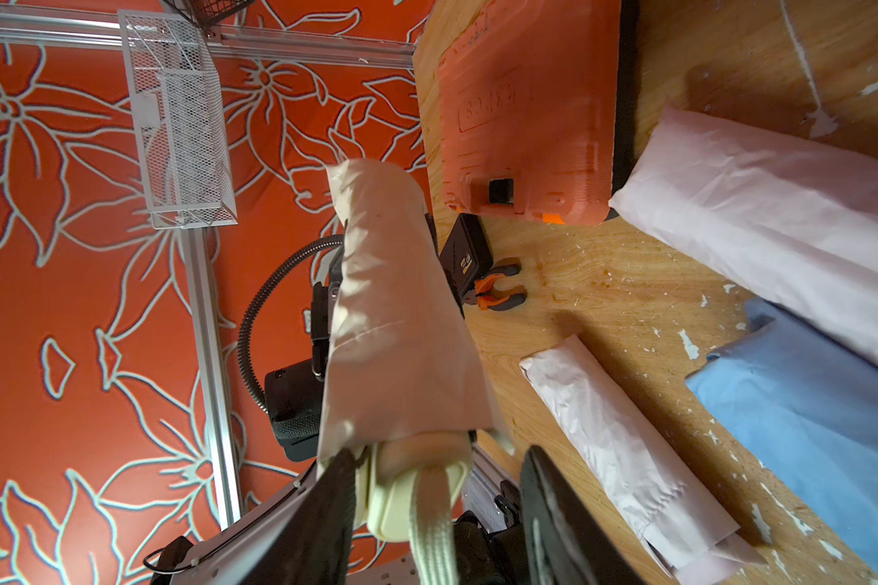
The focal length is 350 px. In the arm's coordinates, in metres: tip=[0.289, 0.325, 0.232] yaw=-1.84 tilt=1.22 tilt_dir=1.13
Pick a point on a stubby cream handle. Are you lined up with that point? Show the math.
Stubby cream handle: at (396, 503)
Where the gripper would land if lowered vertically: (443, 466)
Offset right in the picture ~ -0.001 m
Offset up in the picture ~ -0.008 m
Picture right, in the arm's axes = (cos(yaw), sin(yaw)) = (cos(-1.84), sin(-1.84)) = (-0.266, -0.964)
Picture up, in the arm's axes = (-sin(yaw), cos(yaw)) = (0.964, -0.266)
Move = offset right * picture right + offset up * picture up = -0.001 * (-0.266, -0.964) + (-0.008) * (0.964, -0.266) = (-0.007, 0.003) m
Goal = tip + move = (0.289, 0.325) + (-0.007, 0.003) = (0.282, 0.328) m
Distance to move = sqrt((-0.007)**2 + 0.003**2) = 0.008 m
Lined up (within 0.02 m)? 0.008 < 0.02, so yes
